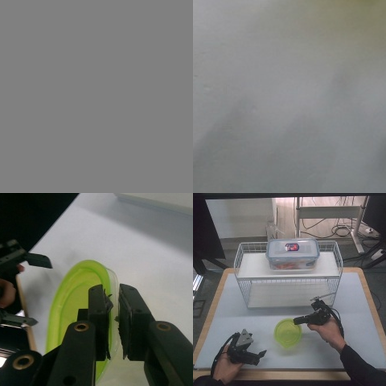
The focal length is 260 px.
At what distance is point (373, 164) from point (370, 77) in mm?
46

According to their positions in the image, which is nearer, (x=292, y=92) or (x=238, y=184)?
(x=238, y=184)

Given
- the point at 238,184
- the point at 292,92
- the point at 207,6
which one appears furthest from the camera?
the point at 207,6

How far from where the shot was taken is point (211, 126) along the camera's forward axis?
125 mm

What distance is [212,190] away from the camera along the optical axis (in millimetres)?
113

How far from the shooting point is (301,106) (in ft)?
0.436

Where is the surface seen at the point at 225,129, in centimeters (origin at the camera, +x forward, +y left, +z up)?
(12.5, 3.2, -1.7)

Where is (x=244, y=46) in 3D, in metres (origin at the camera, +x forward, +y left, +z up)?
(0.146, 0.027, 0.029)

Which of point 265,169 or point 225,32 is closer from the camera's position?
point 265,169

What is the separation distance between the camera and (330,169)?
12.1cm

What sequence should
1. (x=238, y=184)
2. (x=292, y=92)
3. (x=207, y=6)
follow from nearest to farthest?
(x=238, y=184)
(x=292, y=92)
(x=207, y=6)

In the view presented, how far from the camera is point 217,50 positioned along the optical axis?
144mm

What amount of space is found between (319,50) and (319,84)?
2.2 cm

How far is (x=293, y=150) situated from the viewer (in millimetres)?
123

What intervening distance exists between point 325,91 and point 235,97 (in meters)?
0.047

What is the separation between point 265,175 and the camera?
0.385ft

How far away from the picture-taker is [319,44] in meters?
0.150

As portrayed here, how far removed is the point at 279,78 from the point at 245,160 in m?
0.047

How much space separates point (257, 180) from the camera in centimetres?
11.6

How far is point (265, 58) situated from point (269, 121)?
3.8 cm

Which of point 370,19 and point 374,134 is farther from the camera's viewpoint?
point 370,19

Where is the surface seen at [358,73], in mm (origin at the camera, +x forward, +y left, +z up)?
(144, -37, 13)
